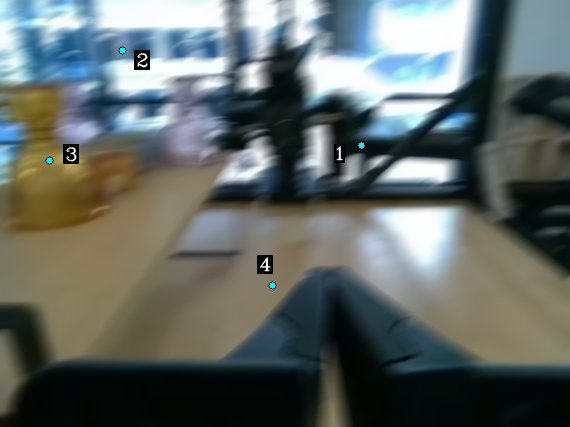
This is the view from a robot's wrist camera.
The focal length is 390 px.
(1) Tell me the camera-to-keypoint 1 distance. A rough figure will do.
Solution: 1089 mm
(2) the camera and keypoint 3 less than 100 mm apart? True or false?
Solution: false
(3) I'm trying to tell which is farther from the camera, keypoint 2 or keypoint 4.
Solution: keypoint 2
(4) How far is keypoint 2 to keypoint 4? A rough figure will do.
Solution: 3282 mm
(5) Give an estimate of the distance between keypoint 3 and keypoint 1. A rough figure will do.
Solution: 925 mm
